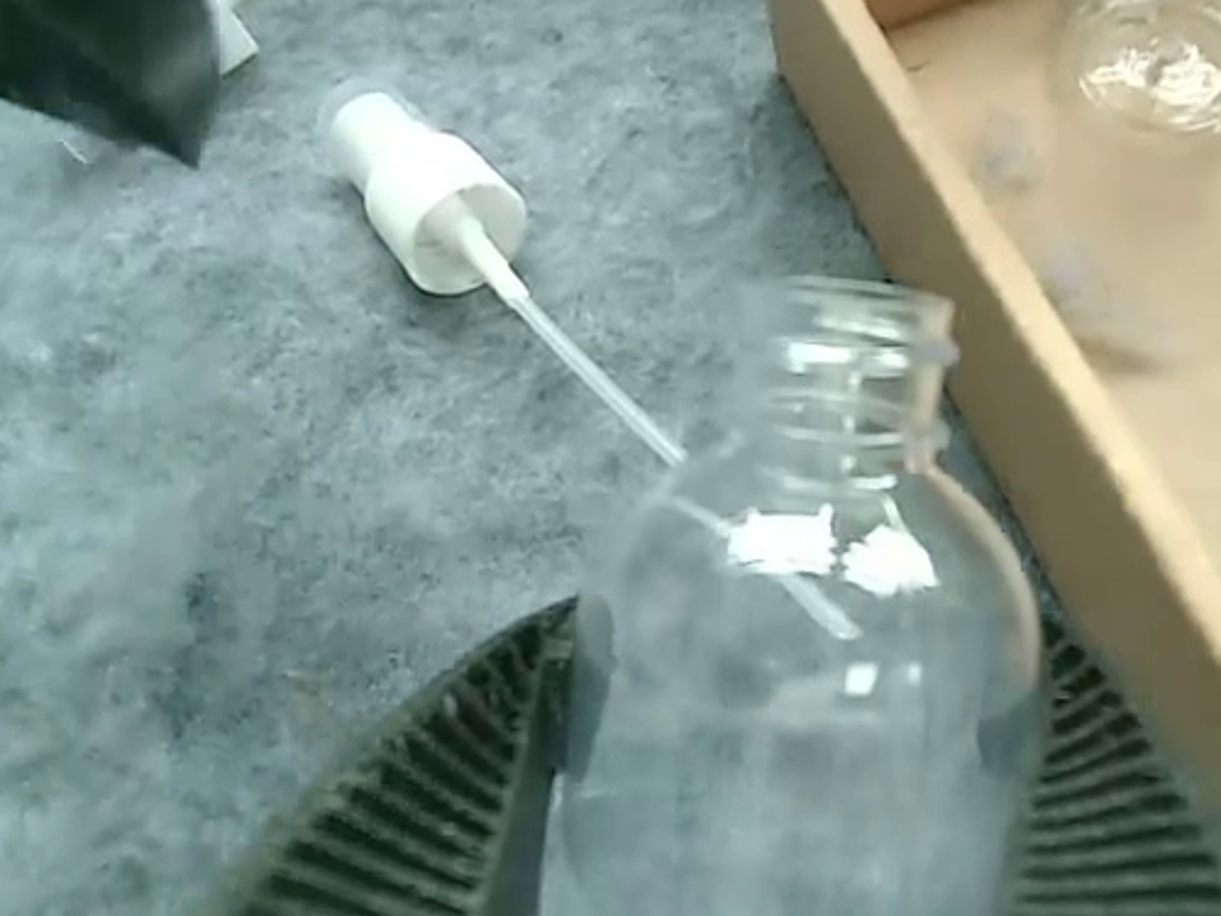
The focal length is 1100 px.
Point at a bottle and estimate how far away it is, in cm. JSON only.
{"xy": [804, 726], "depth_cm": 9.5}
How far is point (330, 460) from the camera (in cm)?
18.4
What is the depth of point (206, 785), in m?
0.162
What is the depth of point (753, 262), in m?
0.195
